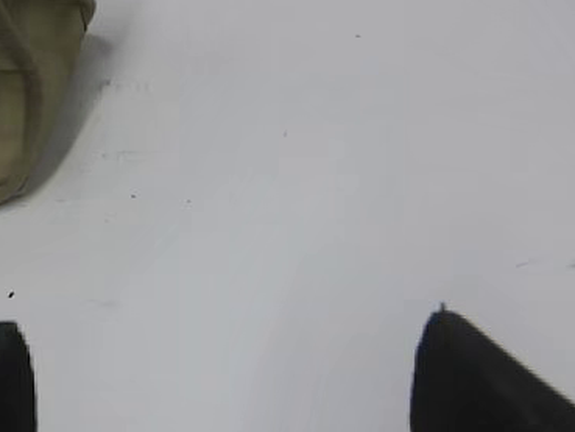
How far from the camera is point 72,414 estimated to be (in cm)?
34.0

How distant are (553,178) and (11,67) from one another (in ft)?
0.941

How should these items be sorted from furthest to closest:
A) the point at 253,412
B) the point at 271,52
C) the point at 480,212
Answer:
the point at 271,52
the point at 480,212
the point at 253,412

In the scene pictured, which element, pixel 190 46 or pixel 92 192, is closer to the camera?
pixel 92 192

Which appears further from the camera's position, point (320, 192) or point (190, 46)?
point (190, 46)

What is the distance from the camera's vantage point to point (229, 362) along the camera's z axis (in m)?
0.356

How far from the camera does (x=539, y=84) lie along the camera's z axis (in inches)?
18.17

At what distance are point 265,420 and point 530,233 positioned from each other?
0.549 ft

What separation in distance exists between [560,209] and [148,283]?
215mm

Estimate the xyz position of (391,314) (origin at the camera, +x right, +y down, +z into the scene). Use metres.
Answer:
(0.050, 0.047, 0.372)

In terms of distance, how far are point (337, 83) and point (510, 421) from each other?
1.275 feet

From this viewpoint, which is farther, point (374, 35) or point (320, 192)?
point (374, 35)

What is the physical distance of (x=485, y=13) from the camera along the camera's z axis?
1.634 feet

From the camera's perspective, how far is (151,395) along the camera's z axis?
0.346 metres

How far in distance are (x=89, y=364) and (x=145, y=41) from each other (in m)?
0.223

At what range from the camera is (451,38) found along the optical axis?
1.590 feet

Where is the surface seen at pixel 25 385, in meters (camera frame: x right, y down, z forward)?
(-0.040, 0.026, 0.114)

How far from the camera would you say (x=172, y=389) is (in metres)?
0.348

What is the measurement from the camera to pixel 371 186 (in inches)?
16.43

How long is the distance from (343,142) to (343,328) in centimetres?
11.8

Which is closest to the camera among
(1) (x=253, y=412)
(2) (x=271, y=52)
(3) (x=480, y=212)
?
(1) (x=253, y=412)

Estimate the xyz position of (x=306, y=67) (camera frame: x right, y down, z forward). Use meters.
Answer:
(0.011, -0.091, 0.471)

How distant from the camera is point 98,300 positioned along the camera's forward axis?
1.229 ft
